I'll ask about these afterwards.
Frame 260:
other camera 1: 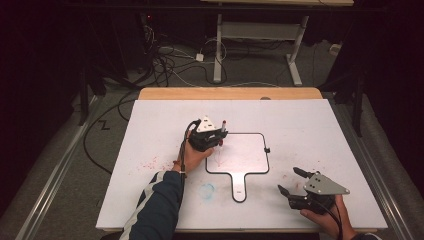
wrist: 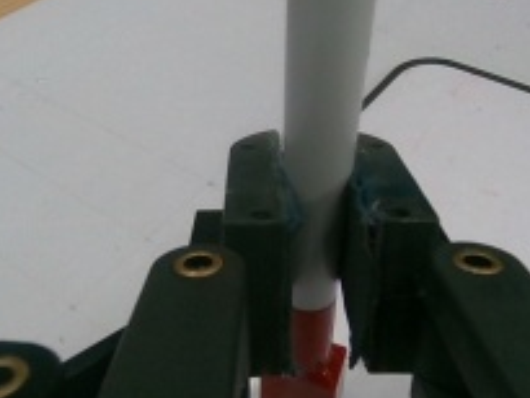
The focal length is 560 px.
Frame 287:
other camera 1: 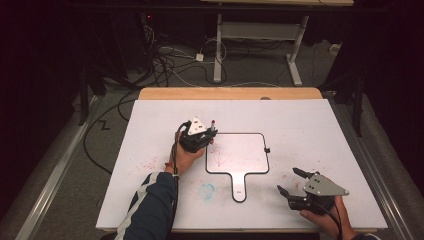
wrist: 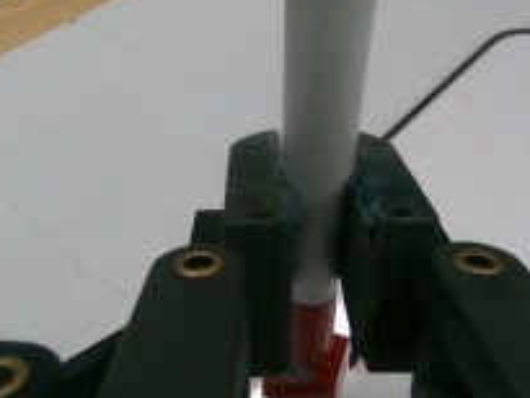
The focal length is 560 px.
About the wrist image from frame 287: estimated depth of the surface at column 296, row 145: 9 centimetres
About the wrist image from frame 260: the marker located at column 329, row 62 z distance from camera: 8 centimetres
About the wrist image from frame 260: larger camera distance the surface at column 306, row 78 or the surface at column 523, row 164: The surface at column 523, row 164
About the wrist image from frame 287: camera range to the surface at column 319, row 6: 8 centimetres
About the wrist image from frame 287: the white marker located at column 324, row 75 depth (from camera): 9 centimetres
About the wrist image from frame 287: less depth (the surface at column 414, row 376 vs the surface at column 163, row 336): The surface at column 163, row 336
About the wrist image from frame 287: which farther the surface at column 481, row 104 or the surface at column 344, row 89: The surface at column 481, row 104
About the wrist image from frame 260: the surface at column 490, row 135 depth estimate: 20 centimetres
